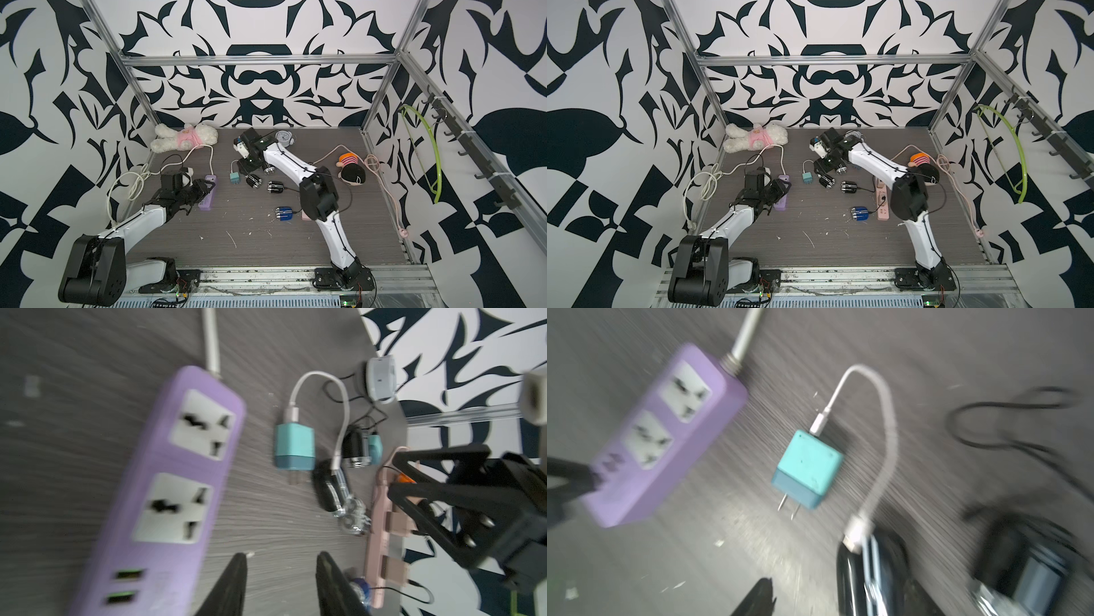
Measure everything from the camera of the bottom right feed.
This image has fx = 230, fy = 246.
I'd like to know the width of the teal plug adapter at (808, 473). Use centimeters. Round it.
A grasp on the teal plug adapter at (808, 473) requires a jaw opening of about 4 centimeters.
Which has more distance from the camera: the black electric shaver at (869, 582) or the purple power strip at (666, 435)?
As for the purple power strip at (666, 435) and the black electric shaver at (869, 582), the farther away is the purple power strip.
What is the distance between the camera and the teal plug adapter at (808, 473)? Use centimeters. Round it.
The camera is separated from the teal plug adapter at (808, 473) by 16 centimeters.
